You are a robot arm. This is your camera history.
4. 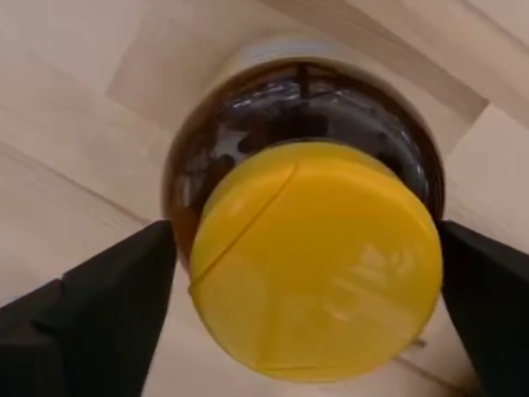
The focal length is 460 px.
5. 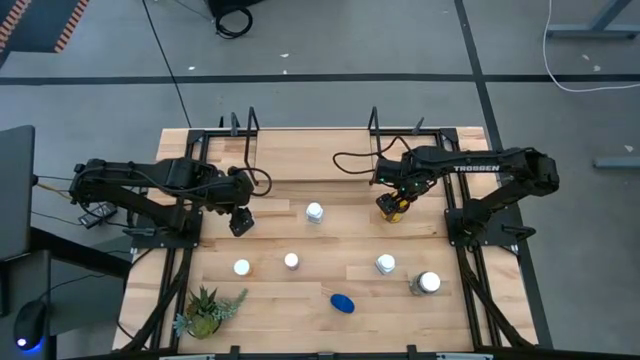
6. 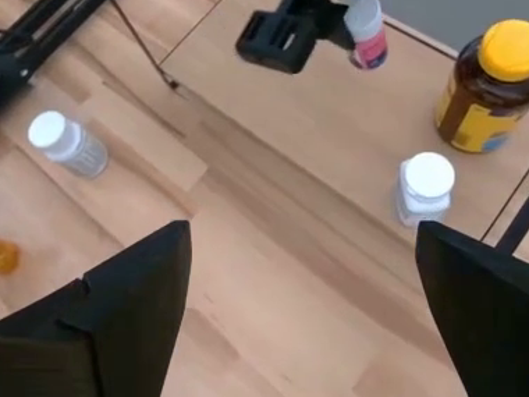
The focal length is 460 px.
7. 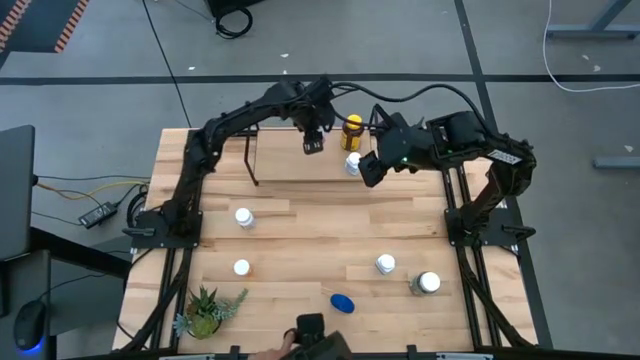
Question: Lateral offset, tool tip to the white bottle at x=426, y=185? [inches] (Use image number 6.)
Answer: right: 4.6

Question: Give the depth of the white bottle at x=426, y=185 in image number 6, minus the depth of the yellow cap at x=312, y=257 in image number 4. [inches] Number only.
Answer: 11.2

